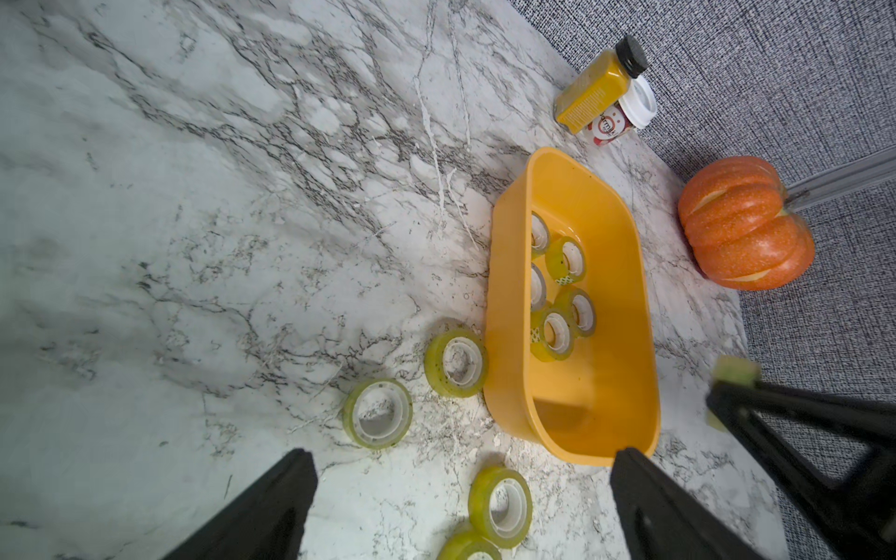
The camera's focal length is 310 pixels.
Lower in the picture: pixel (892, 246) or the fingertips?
the fingertips
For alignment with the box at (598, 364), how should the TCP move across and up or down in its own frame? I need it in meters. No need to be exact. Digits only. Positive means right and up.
[0.14, -0.12]
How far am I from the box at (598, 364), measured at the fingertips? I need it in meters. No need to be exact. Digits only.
0.26
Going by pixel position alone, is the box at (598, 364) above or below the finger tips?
above
